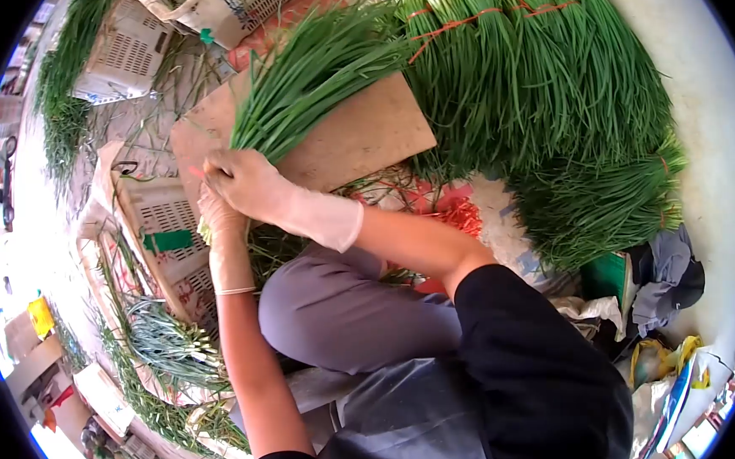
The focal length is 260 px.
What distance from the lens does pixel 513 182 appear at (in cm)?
73.3

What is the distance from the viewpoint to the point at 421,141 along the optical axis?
1.369ft

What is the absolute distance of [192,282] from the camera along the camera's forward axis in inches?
21.99

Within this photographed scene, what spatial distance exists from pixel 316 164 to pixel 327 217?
192 millimetres

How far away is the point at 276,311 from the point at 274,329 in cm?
2.3

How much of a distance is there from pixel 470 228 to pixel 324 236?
21.75 inches

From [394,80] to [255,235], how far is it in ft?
1.905

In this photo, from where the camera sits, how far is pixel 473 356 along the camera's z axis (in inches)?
8.20

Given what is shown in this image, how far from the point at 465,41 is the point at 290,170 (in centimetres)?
47.7

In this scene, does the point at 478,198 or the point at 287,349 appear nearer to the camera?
the point at 287,349

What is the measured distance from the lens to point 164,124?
69.3 centimetres

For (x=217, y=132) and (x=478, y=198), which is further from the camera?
(x=478, y=198)

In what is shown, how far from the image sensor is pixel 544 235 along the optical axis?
71.7 cm

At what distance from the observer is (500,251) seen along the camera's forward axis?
80.1cm

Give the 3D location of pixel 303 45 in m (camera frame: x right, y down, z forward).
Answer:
(-0.097, -0.272, 0.306)

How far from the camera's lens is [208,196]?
13.07 inches

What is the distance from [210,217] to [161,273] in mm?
304

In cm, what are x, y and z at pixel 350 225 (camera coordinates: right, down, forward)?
(-1.9, -0.4, 27.7)

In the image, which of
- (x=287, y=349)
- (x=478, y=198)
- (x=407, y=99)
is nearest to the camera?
(x=287, y=349)

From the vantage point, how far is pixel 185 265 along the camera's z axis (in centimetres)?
55.7

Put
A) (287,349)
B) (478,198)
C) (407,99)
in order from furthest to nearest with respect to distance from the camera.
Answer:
(478,198)
(407,99)
(287,349)

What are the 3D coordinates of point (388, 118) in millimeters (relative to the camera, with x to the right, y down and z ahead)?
(34, -188, 413)
